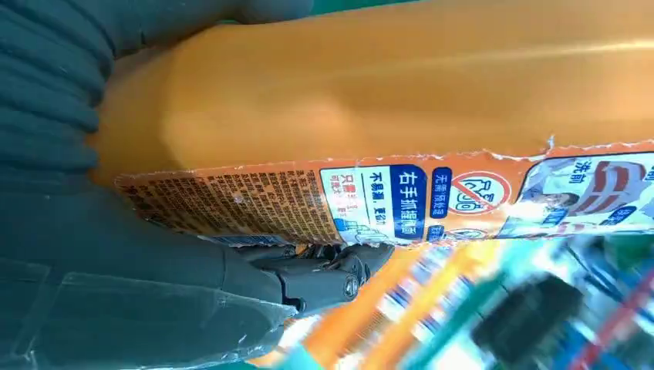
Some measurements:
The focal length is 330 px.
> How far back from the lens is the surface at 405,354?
approximately 41.6 centimetres
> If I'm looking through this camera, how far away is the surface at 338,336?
approximately 32.2 centimetres
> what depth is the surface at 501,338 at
approximately 70.0 centimetres
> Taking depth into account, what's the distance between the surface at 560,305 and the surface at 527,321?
approximately 8.3 centimetres
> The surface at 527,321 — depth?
approximately 77.2 centimetres
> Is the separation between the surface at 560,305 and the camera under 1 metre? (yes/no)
yes
